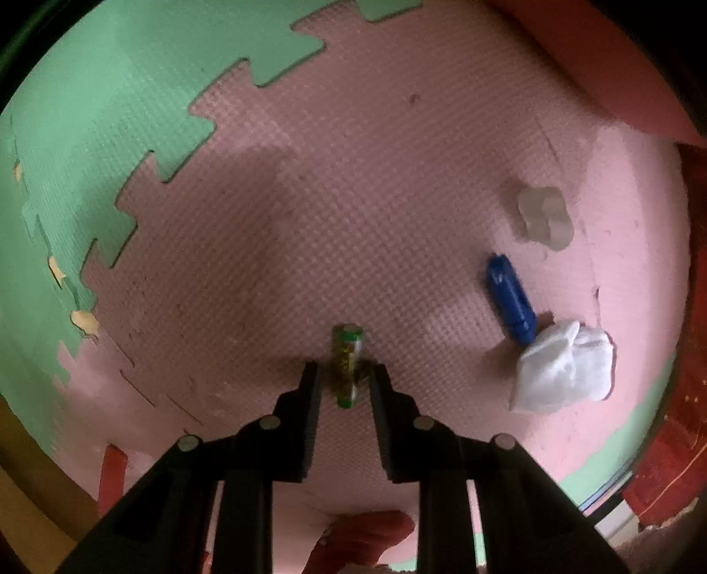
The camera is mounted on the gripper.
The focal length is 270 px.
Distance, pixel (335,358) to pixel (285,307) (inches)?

about 1.4 inches

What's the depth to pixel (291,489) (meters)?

about 0.190 meters

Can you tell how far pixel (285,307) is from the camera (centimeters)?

about 12.5 centimeters

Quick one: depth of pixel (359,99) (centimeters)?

about 9.2 centimeters

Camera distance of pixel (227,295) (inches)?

about 4.8 inches

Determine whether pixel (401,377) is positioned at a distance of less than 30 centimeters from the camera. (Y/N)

Y

